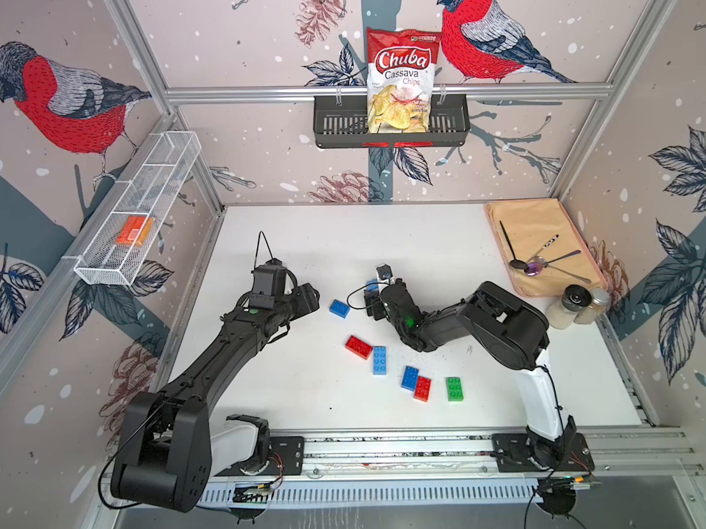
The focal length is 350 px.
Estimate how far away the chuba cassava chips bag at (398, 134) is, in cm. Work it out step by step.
Edges: (370, 133), (427, 134)
Actual size ≈ 14.8 cm
Size in pixels = √((427 − 370)² + (134 − 133)²) = 57 px
Distance from the camera = focal length × actual size / size in pixels = 350 × 14.8 / 57 = 90.9 cm
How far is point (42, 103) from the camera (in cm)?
62.3
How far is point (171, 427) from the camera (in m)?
0.45
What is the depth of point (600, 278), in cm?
102.2
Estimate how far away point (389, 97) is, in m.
0.87
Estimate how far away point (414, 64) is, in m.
0.86
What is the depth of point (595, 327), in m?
0.95
